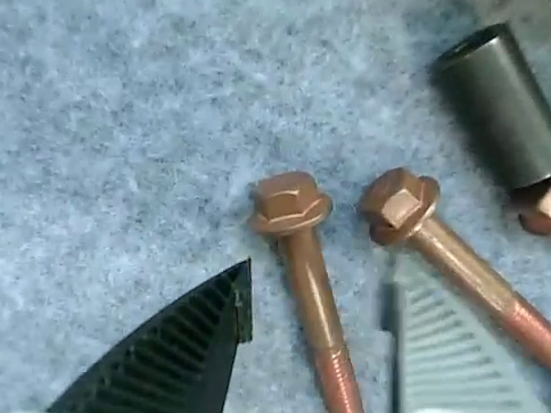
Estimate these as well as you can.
what is distance of the surface at x=468, y=25 to the camera
It's roughly 4.7 inches from the lens.
Estimate the camera's range to the surface at x=252, y=234.
I'd estimate 5.2 inches.
The surface at x=318, y=163 is how far from the surface at x=258, y=269?
Approximately 1.3 inches.
Of the surface at x=474, y=340 and the surface at x=318, y=163, is the latter farther from the camera?
yes
Estimate the distance from the camera to the surface at x=387, y=6.
It's roughly 4.6 inches from the lens.
How far does the camera sit from the surface at x=258, y=269?
5.3 inches.
Please tell me the depth of the surface at x=219, y=298 as seen from the camera.
Looks like 4.5 inches.
